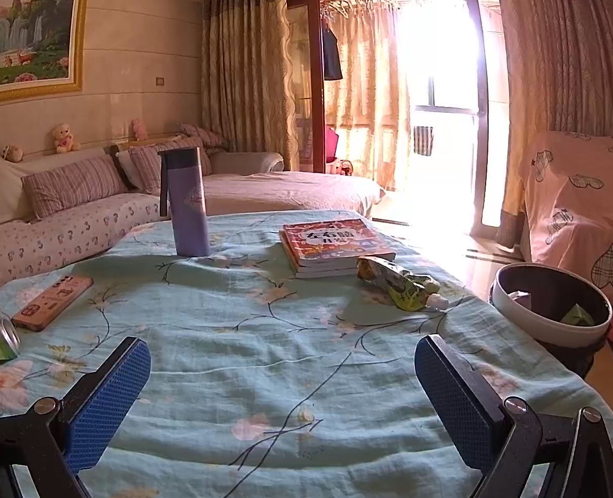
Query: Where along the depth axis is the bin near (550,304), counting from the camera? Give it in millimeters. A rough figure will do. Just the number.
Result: 421
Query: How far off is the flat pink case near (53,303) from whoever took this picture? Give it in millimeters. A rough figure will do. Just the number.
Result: 366
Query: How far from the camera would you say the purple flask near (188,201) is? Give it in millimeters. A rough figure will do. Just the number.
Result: 502
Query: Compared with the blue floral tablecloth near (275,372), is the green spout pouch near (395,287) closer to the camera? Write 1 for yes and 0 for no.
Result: 0
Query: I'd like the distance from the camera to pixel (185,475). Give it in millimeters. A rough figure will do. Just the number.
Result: 172
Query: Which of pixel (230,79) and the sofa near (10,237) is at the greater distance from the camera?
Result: pixel (230,79)
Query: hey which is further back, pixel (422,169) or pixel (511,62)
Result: pixel (422,169)
